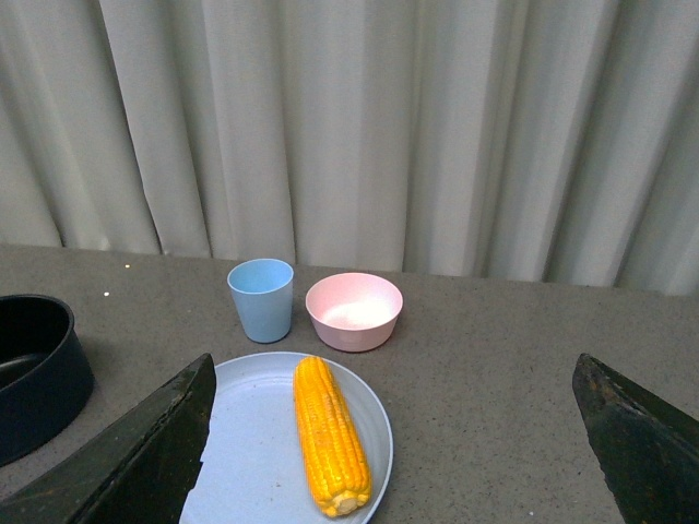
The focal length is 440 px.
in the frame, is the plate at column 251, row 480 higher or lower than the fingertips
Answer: lower
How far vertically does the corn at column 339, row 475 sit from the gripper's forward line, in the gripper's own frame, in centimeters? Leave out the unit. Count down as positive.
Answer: +23.3
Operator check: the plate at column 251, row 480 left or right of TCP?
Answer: left
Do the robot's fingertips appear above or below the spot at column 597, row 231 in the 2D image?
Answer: below
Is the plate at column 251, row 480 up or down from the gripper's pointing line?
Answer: down
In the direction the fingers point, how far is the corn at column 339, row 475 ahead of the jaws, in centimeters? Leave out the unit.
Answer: 13.1
